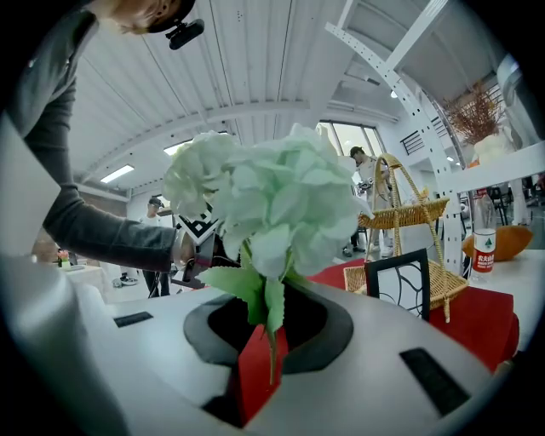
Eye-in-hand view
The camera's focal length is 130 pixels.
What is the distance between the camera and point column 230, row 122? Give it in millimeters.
1940 millimeters

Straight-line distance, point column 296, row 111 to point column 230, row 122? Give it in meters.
1.162 meters

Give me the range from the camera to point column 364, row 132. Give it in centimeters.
411.2 centimeters

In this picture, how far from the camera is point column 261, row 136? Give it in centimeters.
249.7 centimeters

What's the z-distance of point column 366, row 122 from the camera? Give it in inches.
155.0 inches

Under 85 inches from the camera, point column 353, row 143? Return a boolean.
False

